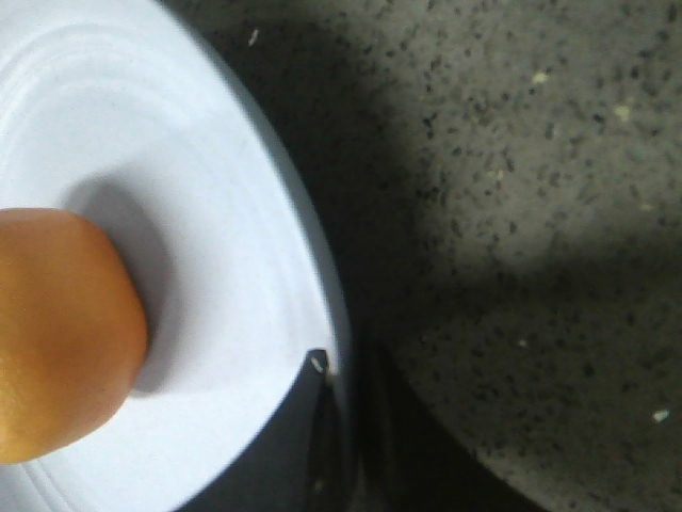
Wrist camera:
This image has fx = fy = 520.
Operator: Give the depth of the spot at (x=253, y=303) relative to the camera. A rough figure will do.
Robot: Close to 141 mm.
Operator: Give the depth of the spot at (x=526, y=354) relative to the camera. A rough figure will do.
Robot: Close to 113 mm.
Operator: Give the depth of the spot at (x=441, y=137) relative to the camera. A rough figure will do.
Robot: Close to 119 mm.
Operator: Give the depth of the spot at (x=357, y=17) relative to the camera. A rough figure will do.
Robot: Close to 129 mm.
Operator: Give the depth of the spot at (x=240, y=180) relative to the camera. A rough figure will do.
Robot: Close to 134 mm.
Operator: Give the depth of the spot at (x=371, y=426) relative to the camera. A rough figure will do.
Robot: Close to 81 mm.
